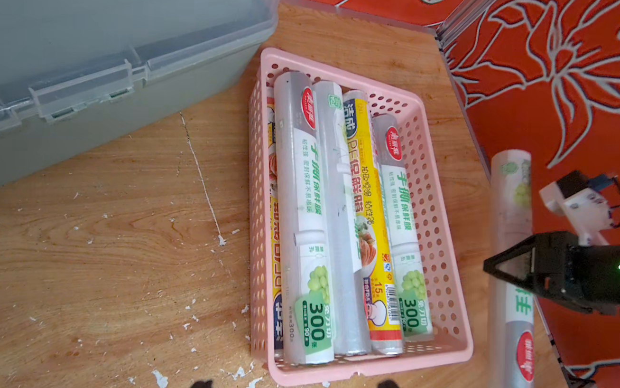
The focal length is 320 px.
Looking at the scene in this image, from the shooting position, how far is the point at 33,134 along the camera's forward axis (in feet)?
0.775

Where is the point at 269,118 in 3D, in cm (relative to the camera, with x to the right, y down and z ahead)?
(-5.1, -8.7, 40.0)

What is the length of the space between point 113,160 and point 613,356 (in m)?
0.849

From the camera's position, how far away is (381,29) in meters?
0.658

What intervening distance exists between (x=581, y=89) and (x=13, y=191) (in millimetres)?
845

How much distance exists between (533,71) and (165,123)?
2.280 ft

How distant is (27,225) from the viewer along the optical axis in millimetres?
278

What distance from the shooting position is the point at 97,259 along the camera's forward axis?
29.6 centimetres

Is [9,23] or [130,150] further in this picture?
[130,150]

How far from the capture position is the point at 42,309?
262 millimetres

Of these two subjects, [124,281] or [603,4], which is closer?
[124,281]

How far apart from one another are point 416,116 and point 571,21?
1.267 ft

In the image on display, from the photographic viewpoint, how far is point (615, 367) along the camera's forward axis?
0.584 meters

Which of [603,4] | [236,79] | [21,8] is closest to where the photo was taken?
[21,8]

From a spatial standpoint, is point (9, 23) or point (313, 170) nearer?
point (9, 23)

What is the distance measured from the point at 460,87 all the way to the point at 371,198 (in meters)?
0.543

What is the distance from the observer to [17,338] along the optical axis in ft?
0.813

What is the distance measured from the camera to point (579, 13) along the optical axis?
616mm

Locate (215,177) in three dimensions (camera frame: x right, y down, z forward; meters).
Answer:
(-0.115, -0.018, 0.384)

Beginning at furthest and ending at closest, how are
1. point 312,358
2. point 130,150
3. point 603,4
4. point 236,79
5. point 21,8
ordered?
point 603,4 → point 236,79 → point 130,150 → point 312,358 → point 21,8

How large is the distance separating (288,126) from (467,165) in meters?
0.426

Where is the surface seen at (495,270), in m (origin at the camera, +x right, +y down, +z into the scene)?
(0.243, 0.096, 0.433)

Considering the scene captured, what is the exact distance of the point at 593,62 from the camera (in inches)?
23.59
